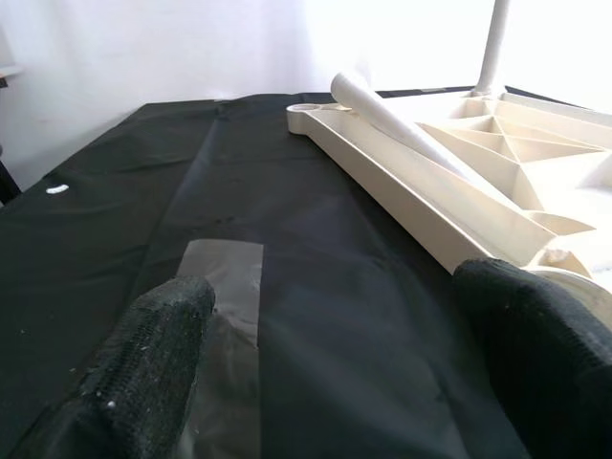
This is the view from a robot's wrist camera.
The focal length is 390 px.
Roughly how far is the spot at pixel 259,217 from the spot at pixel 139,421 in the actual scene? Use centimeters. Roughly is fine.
30 cm
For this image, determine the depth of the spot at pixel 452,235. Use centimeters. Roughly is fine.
25 cm
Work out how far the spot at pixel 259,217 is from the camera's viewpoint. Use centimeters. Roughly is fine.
36 cm
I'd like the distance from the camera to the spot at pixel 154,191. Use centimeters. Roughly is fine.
42 cm
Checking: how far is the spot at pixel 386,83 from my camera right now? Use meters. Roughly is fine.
0.87 m
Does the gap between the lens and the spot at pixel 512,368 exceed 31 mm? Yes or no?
Yes
